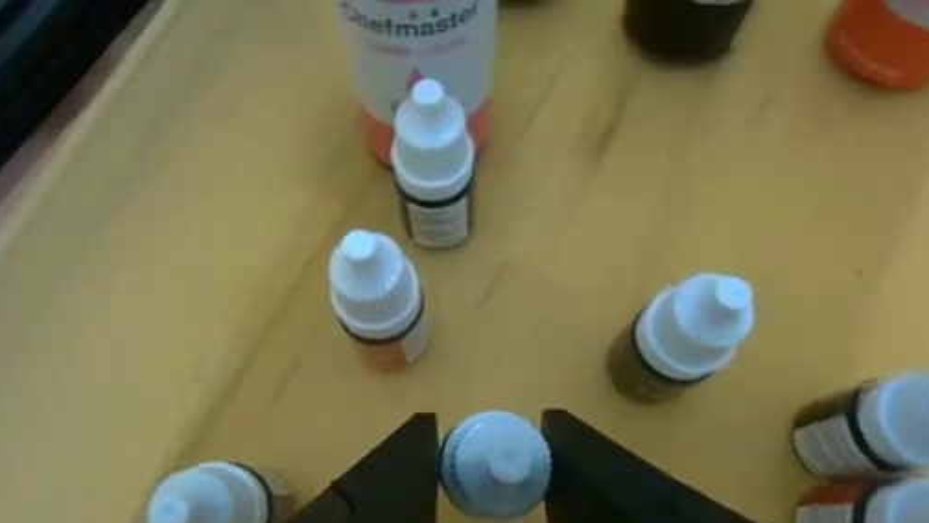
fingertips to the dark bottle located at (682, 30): Right: 0.055 meters, up: 0.078 meters, forward: 0.080 meters
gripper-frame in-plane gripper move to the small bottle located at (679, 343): Right: 0.031 meters, up: 0.019 meters
